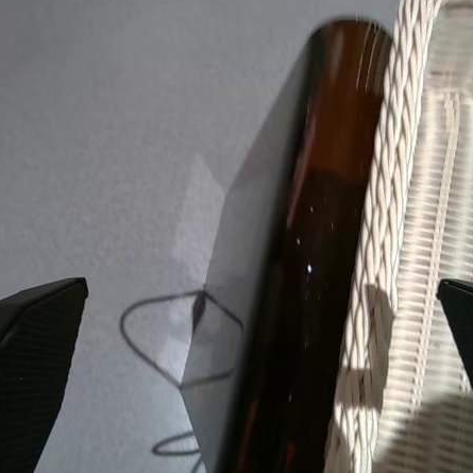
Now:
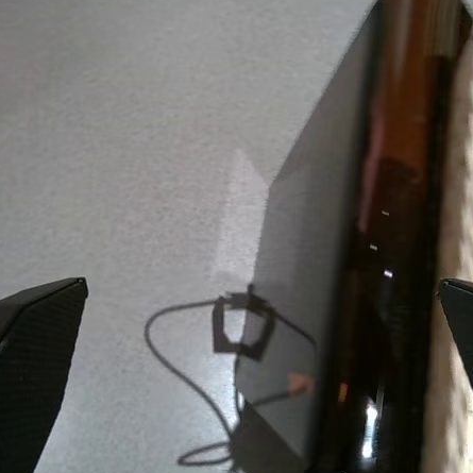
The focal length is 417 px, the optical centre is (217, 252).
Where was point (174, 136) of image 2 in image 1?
[134, 138]
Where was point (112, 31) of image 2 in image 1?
[77, 26]
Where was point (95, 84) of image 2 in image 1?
[56, 79]
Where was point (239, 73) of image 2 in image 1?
[203, 78]
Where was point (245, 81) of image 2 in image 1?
[208, 86]
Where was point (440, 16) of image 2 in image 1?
[364, 56]
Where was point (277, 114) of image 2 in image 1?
[238, 121]
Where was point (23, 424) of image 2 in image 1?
on the gripper
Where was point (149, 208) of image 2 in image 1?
[105, 210]
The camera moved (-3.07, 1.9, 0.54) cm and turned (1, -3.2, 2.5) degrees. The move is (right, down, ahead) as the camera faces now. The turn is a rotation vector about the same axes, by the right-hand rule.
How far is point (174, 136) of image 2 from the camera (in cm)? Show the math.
Match in image 1: (134, 138)
Lens distortion: small
Without the rotation = (134, 138) rotated by (-1, 3.2, -2.5) degrees = (154, 150)
Shift in x = 154 - 174 = -20 px
Pixels from centre = 154 - 217 = -63 px
Depth = (focal length * move right - pixels from centre * move ahead) / shift = (417 * (-3.07) - (-63) * 0.54) / (-20) = (-1280.19 - (-34.02)) / (-20) = -1246.17 / (-20) = 62.3 cm
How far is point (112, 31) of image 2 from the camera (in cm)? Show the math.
Match in image 1: (77, 26)
Lens distortion: small
Without the rotation = (77, 26) rotated by (-1, 3.2, -2.5) degrees = (94, 45)
Shift in x = 94 - 112 = -18 px
Pixels from centre = 94 - 217 = -123 px
Depth = (focal length * move right - pixels from centre * move ahead) / shift = (417 * (-3.07) - (-123) * 0.54) / (-18) = (-1280.19 - (-66.42)) / (-18) = -1213.77 / (-18) = 67.4 cm
